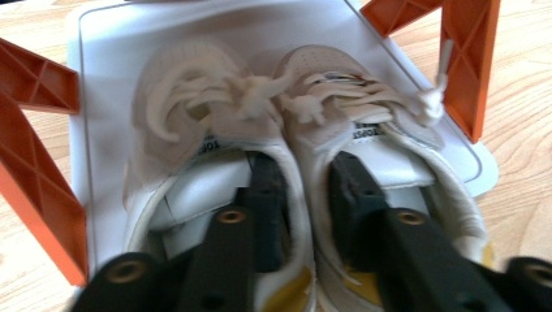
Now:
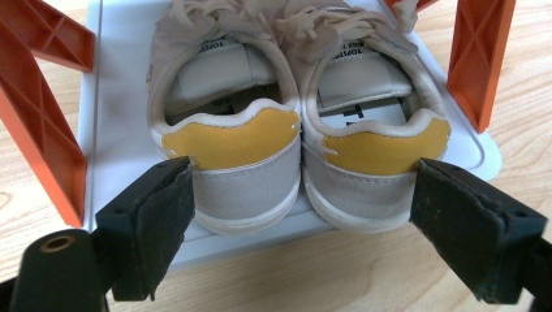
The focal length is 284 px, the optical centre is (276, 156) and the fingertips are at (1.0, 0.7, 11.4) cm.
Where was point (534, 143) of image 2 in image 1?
[522, 147]
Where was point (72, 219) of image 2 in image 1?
[77, 277]
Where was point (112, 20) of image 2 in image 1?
[94, 56]
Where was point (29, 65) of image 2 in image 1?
[17, 120]
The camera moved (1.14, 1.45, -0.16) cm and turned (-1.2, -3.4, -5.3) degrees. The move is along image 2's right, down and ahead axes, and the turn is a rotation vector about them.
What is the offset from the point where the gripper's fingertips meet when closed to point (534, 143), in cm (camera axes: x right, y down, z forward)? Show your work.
Match in image 1: (522, 147)
Lens distortion: small
With the camera's turn undone = (522, 147) rotated by (1.2, 3.4, 5.3) degrees = (553, 165)
Shift in y = 165 - 143 = 22 px
Pixels from centre = 165 - 156 = 9 px
Depth = (focal length · move down - pixels from centre · move ahead) / shift = (284 · 1.45 - 9 · (-0.16)) / 22 = (411.8 - (-1.44)) / 22 = 413.24 / 22 = 18.8 cm
Right of the camera ≈ 17.3 cm
Down from the camera ≈ -0.8 cm
Offset = (right, down, depth) - fingertips = (17.3, -0.8, 18.8) - (1.0, 0.7, 11.4) = (16.3, -1.5, 7.4) cm
Would closing now pinch that exact spot? no
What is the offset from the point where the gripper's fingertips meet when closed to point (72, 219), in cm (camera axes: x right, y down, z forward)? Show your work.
Match in image 1: (77, 277)
Lens distortion: small
With the camera's turn undone = (77, 277) rotated by (1.2, 3.4, 5.3) degrees = (93, 248)
Shift in y = 248 - 219 = 29 px
Pixels from centre = 248 - 156 = 92 px
Depth = (focal length · move down - pixels from centre · move ahead) / shift = (284 · 1.45 - 92 · (-0.16)) / 29 = (411.8 - (-14.72)) / 29 = 426.52 / 29 = 14.7 cm
Right of the camera = (x - centre x) · depth / focal length = (72 - 276) · 14.7 / 284 = -10.6 cm
Down from the camera = (y - centre y) · depth / focal length = (219 - 156) · 14.7 / 284 = 3.3 cm
Offset = (right, down, depth) - fingertips = (-10.6, 3.3, 14.7) - (1.0, 0.7, 11.4) = (-11.6, 2.6, 3.3) cm
Would closing now pinch that exact spot? no
